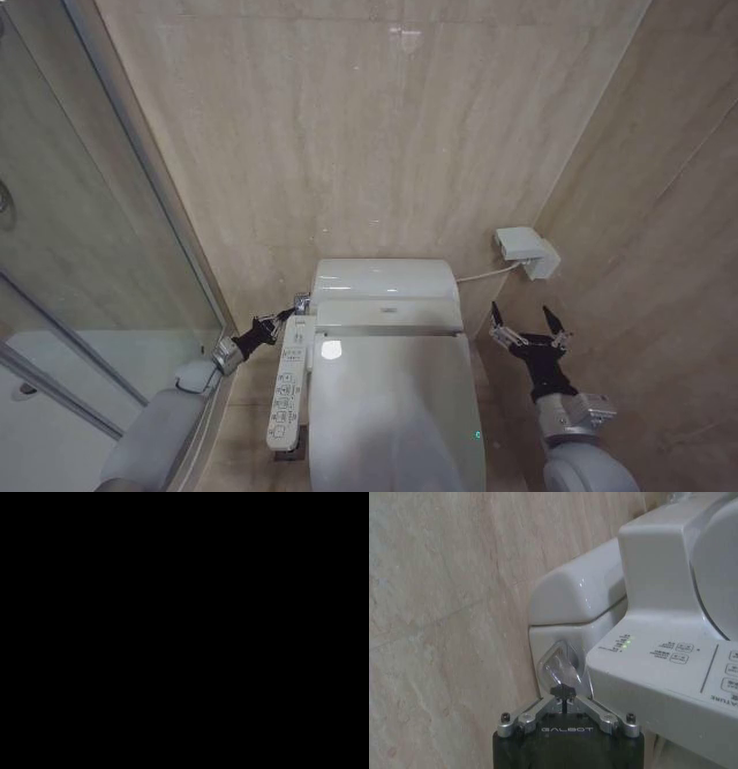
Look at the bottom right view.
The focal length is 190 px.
the spot at pixel (462, 754) observed depth - 32 cm
the spot at pixel (699, 647)-to-spot at pixel (450, 611) depth gap - 15 cm
range to the spot at pixel (728, 643) - 15 cm
depth at the spot at pixel (438, 564) - 29 cm
the spot at pixel (724, 642) compared to the spot at pixel (633, 556), nearer - The spot at pixel (724, 642)
